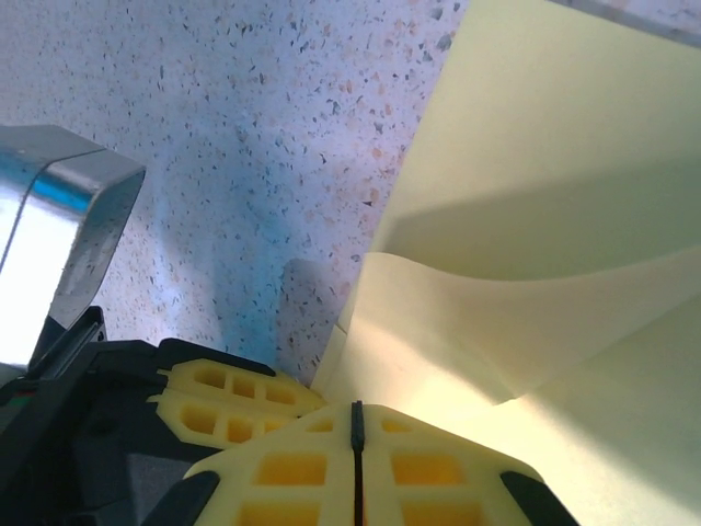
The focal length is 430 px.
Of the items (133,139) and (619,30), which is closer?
(619,30)

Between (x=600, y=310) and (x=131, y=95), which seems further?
(x=131, y=95)

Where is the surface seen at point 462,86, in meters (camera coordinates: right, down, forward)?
(0.025, -0.042, 0.098)

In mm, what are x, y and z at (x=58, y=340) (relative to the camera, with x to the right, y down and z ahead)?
(-92, 23, 133)

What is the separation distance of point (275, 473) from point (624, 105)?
3.54 inches

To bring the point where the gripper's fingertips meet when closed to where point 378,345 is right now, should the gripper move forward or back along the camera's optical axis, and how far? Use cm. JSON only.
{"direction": "forward", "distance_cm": 3.6}

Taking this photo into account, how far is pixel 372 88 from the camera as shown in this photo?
0.375 ft

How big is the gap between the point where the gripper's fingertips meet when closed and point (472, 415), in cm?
3.5

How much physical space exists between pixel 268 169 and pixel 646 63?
0.360ft

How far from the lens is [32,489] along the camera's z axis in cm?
8.9

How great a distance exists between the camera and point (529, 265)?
0.095 m

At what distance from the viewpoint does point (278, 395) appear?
144mm

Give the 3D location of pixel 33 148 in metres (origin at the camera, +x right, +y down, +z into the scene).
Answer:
(-0.060, -0.022, 0.080)

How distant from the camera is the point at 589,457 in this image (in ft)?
0.305

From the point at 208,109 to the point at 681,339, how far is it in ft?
0.542

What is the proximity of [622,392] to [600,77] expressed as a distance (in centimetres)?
6.2

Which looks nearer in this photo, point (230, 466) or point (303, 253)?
point (230, 466)

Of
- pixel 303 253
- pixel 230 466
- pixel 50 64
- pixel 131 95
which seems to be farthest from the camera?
pixel 50 64

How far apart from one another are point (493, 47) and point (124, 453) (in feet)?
0.400

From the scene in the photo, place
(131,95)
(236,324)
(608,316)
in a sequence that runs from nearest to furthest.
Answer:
(608,316) < (236,324) < (131,95)

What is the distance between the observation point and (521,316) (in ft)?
0.321

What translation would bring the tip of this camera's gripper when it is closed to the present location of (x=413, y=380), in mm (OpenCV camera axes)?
(16, -2, 29)

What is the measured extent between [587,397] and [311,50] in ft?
0.383

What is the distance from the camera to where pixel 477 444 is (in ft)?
0.232

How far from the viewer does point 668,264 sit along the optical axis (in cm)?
7.8

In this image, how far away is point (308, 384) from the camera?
15.5 cm

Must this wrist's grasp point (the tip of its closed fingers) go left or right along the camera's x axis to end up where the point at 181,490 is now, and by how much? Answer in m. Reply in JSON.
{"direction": "left", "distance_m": 0.025}
